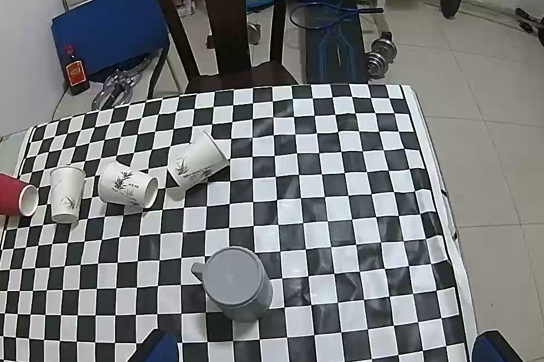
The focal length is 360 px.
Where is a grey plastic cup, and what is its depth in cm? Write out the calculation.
Position in the image: (233, 276)
Edges: (213, 300), (263, 267)
Apparent span = √((263 - 213)² + (300 - 267)²) = 60 px
Physical span ≈ 7.1 cm
Depth = focal length × physical span / apparent span = 360 × 7.1 / 60 = 42.6 cm
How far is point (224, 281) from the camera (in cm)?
40.3
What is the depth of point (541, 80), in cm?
189.0
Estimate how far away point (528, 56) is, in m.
1.997
